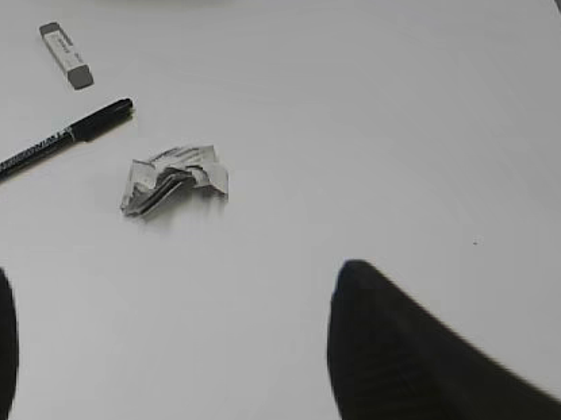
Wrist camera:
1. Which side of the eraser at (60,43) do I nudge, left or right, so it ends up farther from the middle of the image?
right
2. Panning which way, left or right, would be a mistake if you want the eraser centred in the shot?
right
